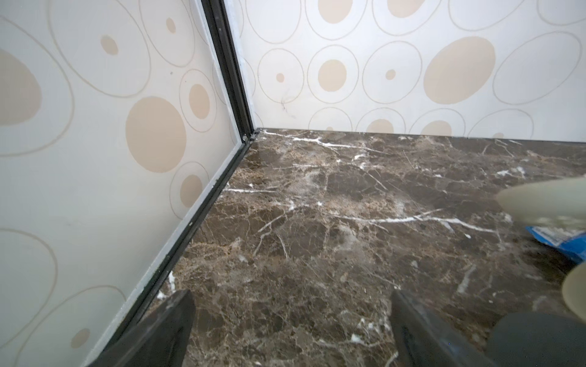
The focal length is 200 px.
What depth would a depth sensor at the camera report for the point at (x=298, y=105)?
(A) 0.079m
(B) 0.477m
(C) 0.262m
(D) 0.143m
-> (B)
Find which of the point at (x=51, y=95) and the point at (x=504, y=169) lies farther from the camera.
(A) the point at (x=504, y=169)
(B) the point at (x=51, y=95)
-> (A)
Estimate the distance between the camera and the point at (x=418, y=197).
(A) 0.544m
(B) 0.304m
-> (B)
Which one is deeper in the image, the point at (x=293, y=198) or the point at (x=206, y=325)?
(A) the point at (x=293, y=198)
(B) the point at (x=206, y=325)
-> (A)
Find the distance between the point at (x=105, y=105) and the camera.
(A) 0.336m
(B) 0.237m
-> (B)
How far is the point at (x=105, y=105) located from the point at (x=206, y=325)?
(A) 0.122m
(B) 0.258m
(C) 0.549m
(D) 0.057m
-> (B)
